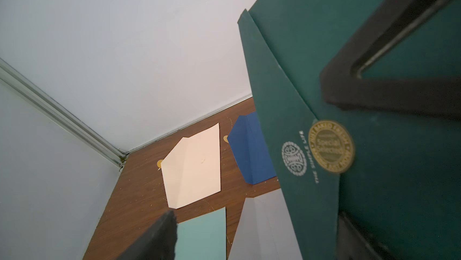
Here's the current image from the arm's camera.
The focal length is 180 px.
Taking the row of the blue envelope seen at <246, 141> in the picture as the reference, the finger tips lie below it.
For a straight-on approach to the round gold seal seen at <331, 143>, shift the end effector 0.04 m right and 0.04 m up.
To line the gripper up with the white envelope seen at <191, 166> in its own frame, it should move 0.16 m left and 0.24 m down.
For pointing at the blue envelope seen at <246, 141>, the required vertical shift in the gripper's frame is down.
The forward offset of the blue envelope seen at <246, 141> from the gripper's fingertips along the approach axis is 0.31 m.
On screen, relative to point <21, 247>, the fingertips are higher.
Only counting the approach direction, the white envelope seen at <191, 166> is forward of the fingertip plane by 0.30 m.
